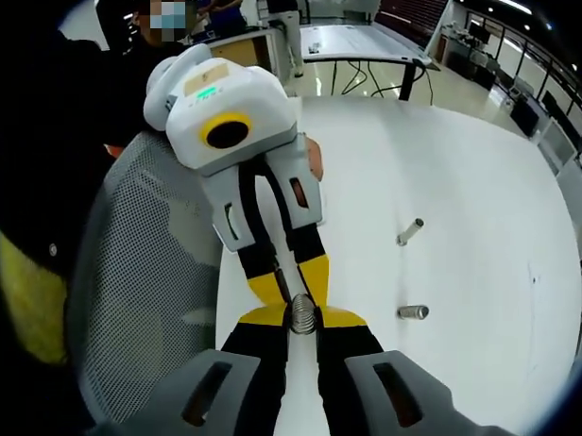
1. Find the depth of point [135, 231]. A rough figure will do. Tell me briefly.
18 cm, roughly.
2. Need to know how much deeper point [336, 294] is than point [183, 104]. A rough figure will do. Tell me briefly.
Around 15 cm deeper.
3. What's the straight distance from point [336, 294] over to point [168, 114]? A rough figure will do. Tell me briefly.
Close to 24 cm.
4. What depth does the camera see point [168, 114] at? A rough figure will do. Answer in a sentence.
Point [168, 114] sits about 9 cm away.
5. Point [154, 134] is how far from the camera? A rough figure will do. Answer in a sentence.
It's 19 cm away.
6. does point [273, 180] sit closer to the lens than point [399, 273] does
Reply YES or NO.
YES.
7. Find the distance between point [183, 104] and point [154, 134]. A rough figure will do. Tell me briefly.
Around 17 cm.
